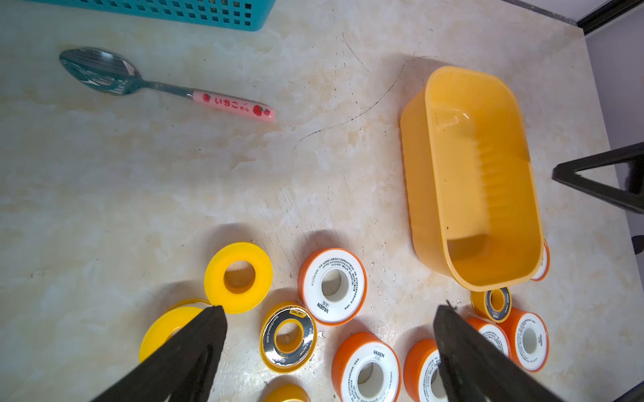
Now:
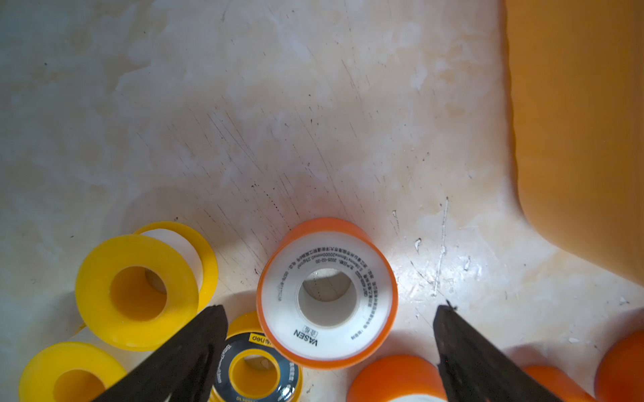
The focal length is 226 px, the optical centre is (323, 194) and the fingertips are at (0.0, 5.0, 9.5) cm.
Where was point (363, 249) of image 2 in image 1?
[352, 260]
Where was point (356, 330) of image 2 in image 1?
[347, 304]
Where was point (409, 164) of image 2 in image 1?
[369, 225]
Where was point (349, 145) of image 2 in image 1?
[343, 212]
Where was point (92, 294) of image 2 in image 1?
[214, 278]
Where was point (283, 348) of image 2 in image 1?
[312, 314]
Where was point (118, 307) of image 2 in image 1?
[227, 287]
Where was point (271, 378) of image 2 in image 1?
[298, 338]
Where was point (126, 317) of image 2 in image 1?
[231, 293]
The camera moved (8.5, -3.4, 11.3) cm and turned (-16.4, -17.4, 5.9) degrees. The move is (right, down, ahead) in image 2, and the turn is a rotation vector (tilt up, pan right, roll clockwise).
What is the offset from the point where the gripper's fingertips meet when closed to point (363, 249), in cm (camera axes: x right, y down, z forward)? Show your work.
Same point in image 1: (352, 260)
Lens distortion: small
With the camera's turn undone = (352, 260) rotated by (16.4, 17.4, -5.9) degrees = (428, 189)
Shift in x = 428 - 363 = 65 px
Pixels from centre = 428 - 323 = 105 px
Depth = (focal length * move right - pixels from centre * move ahead) / shift = (226 * 8.5 - 105 * 11.3) / 65 = (1921 - 1186.5) / 65 = 734.5 / 65 = 11.3 cm
Right of the camera: about 1.9 cm
Down from the camera: about 2.6 cm
From the fingertips = (right, down, depth) - fingertips = (1.9, 2.6, 11.3) - (0.0, 5.0, 9.5) = (1.9, -2.4, 1.8) cm
Would closing now pinch that exact spot? no
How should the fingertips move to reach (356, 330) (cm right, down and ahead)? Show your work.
Same point in image 1: (347, 304)
Lens distortion: small
With the camera's turn undone = (347, 304) rotated by (16.4, 17.4, -5.9) degrees = (424, 231)
Shift in y = 231 - 330 = -99 px
Pixels from centre = 231 - 194 = 37 px
Depth = (focal length * move down - pixels from centre * move ahead) / shift = (226 * (-3.4) - 37 * 11.3) / (-99) = (-768.4 - 418.1) / (-99) = -1186.5 / (-99) = 12.0 cm
Right of the camera: about 1.7 cm
Down from the camera: about 6.8 cm
From the fingertips = (right, down, depth) - fingertips = (1.7, 6.8, 12.0) - (0.0, 5.0, 9.5) = (1.7, 1.8, 2.5) cm
Would closing now pinch that exact spot? no
